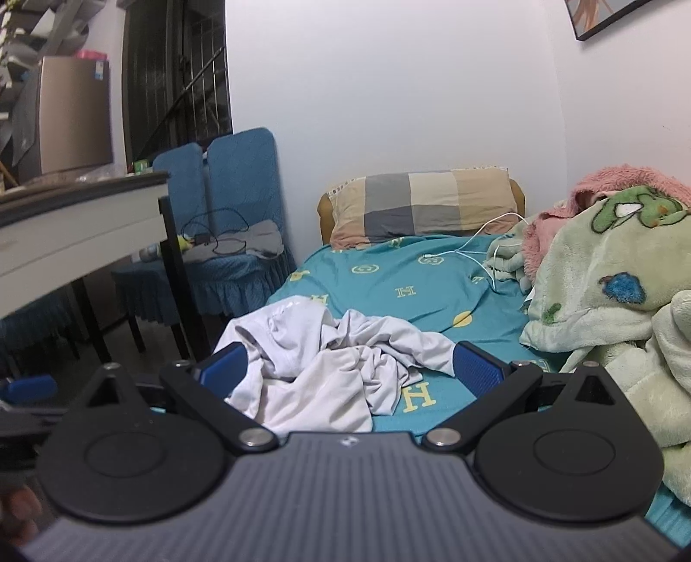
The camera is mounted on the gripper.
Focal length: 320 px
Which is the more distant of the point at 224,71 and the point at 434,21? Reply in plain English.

In terms of distance to the camera, between the point at 224,71 and the point at 434,21 the larger belongs to the point at 224,71.

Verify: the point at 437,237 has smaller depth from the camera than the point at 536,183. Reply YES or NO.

YES

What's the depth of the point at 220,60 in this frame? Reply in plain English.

The estimated depth of the point at 220,60 from the camera is 135.5 cm.

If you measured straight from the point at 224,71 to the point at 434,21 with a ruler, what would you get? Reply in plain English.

The distance of the point at 224,71 from the point at 434,21 is about 107.9 cm.

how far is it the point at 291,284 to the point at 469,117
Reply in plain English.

A string stretched from the point at 291,284 to the point at 469,117 would measure 101.6 cm.

